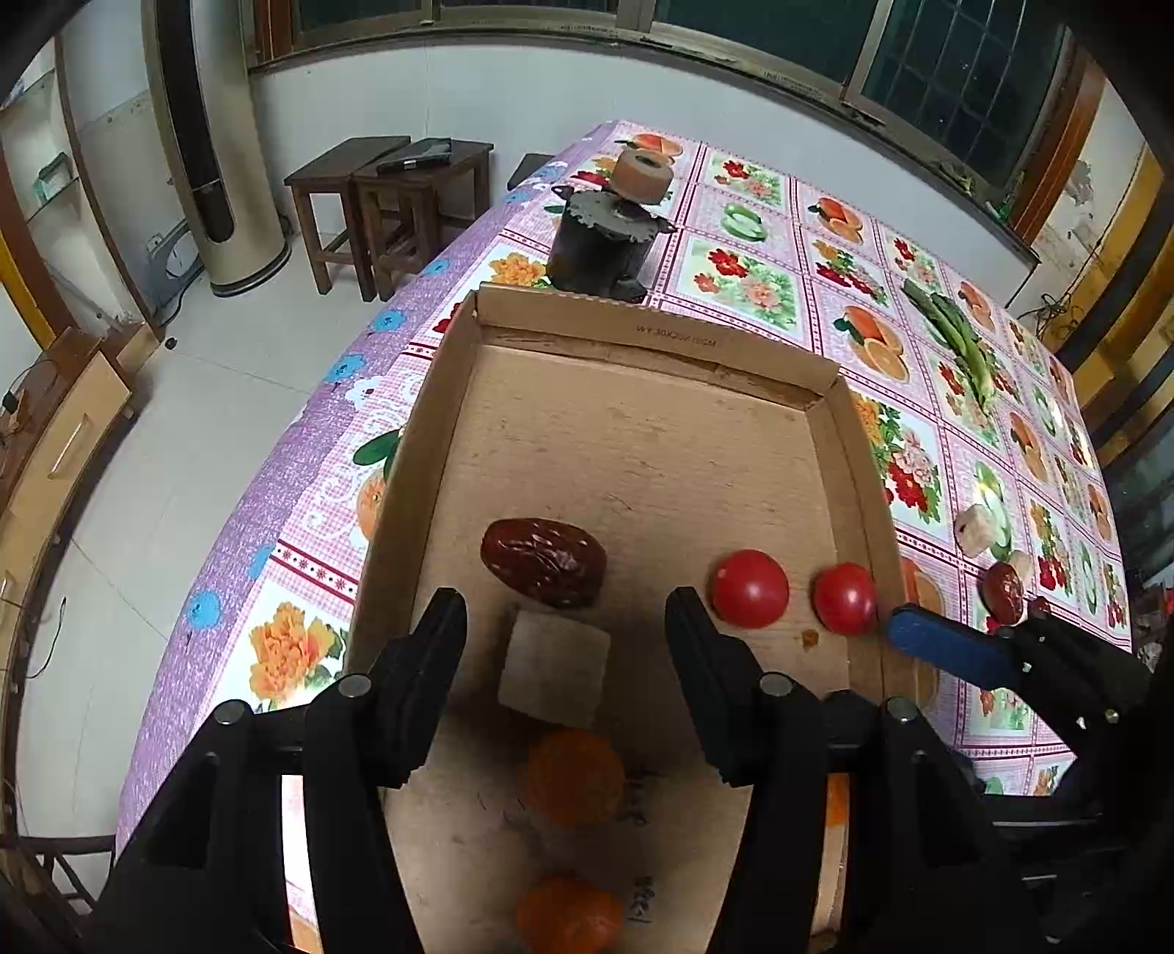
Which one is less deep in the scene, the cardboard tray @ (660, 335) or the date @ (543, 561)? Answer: The date
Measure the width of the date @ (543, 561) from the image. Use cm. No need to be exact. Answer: 3 centimetres
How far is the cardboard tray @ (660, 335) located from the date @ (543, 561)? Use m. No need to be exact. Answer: 0.13 metres
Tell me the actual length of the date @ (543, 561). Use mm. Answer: 44 millimetres
